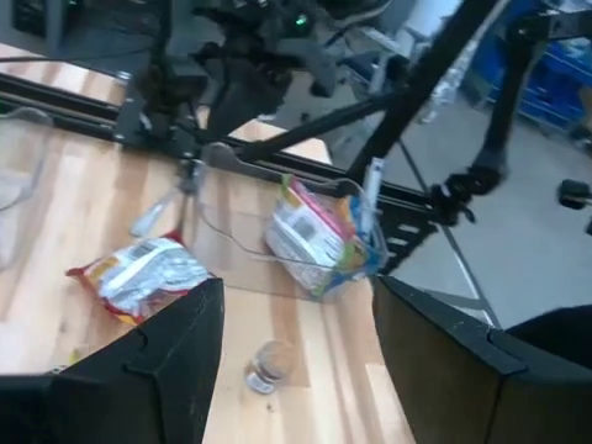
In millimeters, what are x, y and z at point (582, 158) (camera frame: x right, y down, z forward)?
(3675, -815, 5364)

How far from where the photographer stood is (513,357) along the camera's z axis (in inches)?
2.59

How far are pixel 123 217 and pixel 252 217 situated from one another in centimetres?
19.6

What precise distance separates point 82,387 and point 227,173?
66.0cm

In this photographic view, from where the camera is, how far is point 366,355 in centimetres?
54.6

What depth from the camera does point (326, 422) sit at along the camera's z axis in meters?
0.45

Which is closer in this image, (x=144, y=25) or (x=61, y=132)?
(x=61, y=132)

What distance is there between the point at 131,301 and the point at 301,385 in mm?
219

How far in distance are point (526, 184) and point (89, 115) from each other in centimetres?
407.0

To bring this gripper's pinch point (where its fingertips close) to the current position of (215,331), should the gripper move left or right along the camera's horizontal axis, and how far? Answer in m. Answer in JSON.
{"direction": "left", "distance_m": 0.021}

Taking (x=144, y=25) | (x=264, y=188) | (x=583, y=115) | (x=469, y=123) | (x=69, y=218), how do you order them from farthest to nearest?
(x=583, y=115), (x=469, y=123), (x=144, y=25), (x=264, y=188), (x=69, y=218)

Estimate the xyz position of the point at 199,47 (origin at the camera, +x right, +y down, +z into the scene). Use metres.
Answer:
(-0.098, -0.175, 0.395)

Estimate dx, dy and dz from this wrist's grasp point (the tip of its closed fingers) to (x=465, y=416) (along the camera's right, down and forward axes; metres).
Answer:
(0.026, 0.013, -0.041)

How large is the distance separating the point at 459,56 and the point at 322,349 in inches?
17.68

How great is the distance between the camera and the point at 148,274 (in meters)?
0.42

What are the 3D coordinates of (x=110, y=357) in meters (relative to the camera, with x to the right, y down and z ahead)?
(-0.029, 0.021, 0.061)

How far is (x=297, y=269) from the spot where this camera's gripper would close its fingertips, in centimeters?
44.3

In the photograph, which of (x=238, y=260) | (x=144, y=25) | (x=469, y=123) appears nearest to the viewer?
(x=238, y=260)

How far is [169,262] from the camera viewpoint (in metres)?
0.44

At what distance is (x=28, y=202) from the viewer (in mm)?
471

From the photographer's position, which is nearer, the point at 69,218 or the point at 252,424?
the point at 252,424

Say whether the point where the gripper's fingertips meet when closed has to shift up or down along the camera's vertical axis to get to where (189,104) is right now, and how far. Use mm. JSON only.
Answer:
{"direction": "up", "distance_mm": 201}

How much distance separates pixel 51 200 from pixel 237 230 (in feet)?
0.83

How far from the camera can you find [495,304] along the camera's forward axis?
2.31m

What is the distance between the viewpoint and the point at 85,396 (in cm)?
3.7

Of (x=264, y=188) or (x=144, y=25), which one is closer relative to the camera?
(x=264, y=188)

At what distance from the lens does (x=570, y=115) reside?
498.2cm
